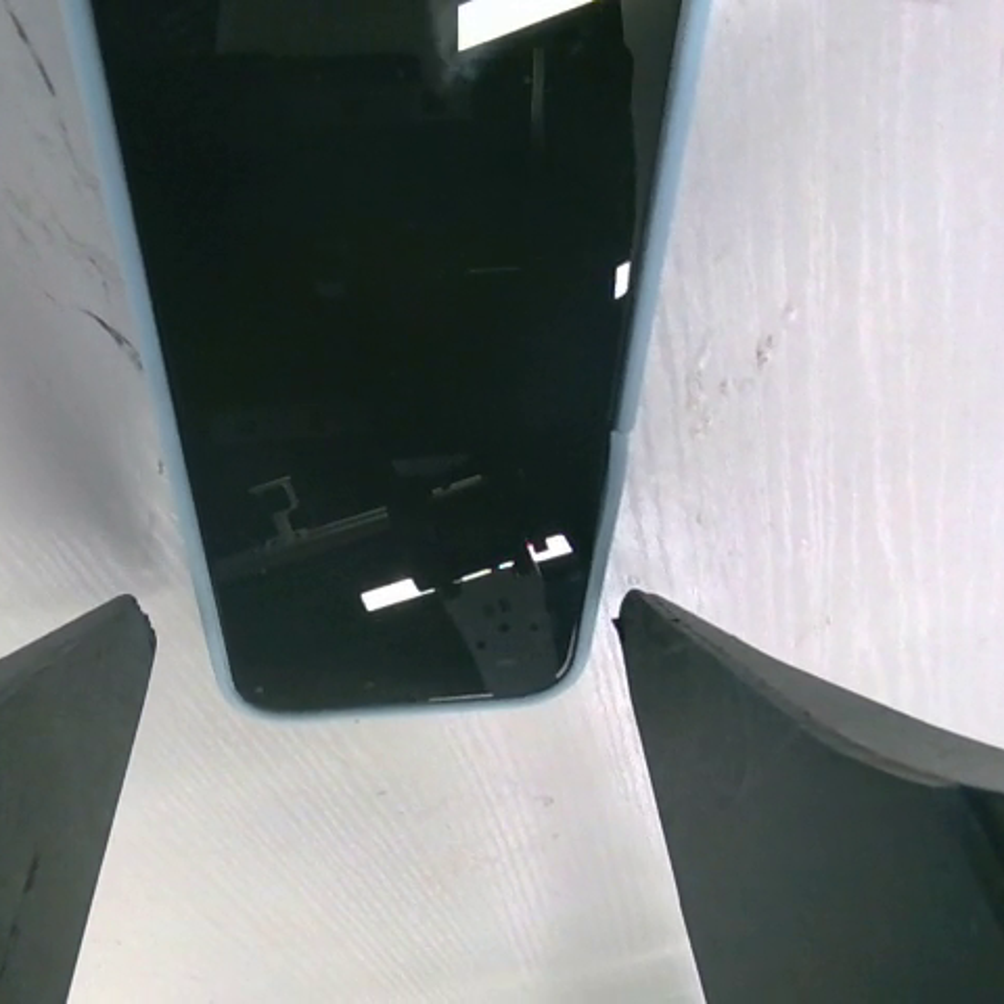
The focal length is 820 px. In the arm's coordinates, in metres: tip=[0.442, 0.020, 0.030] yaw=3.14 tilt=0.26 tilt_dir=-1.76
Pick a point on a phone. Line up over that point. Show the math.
Phone: pixel (381, 314)
Spot straight below the gripper: (385, 594)
Offset right in the picture ≈ 0.000 m
Offset up in the picture ≈ 0.056 m
Picture right, in the arm's axes = (cos(yaw), sin(yaw)) = (cos(3.14), sin(3.14)) = (-1.000, 0.002)
Picture up, in the arm's axes = (-sin(yaw), cos(yaw)) = (-0.002, -1.000)
Move = offset right · picture right + offset up · picture up = 0.000 · (-1.000, 0.002) + 0.056 · (-0.002, -1.000) = (0.000, -0.056) m
New position = tip + move = (0.442, 0.020) + (0.000, -0.056) = (0.442, -0.036) m
Length of the move = √(0.000² + (-0.056)²) = 0.056 m
Lined up before the move (within 0.02 m)? 0.056 ≥ 0.02, so no
